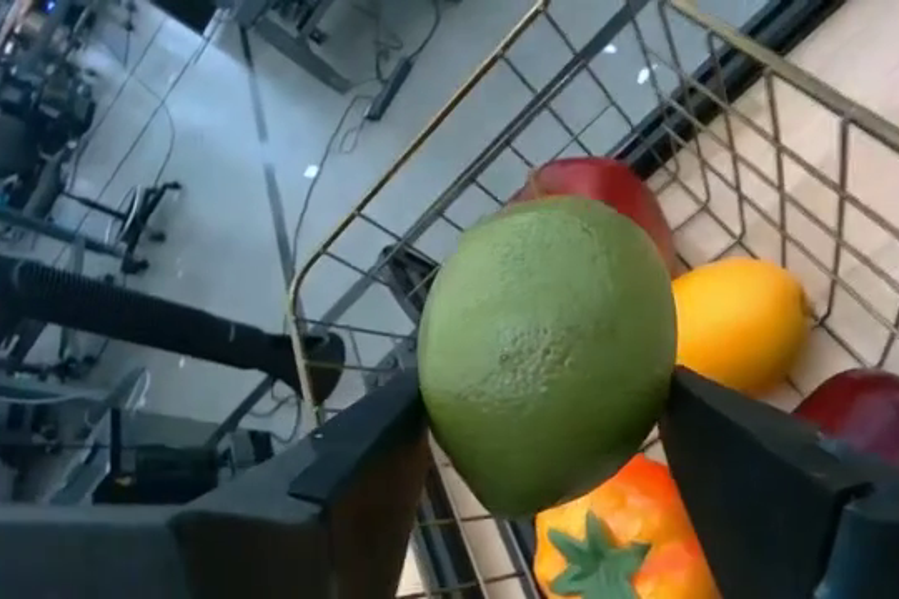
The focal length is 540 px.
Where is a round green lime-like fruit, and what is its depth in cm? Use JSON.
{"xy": [546, 348], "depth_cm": 7.9}
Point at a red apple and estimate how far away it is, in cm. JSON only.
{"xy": [606, 183], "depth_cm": 24.0}
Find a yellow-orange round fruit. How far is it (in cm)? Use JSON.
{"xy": [735, 321], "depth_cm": 21.4}
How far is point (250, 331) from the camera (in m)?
1.66
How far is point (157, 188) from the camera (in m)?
3.65
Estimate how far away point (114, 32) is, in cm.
489.0
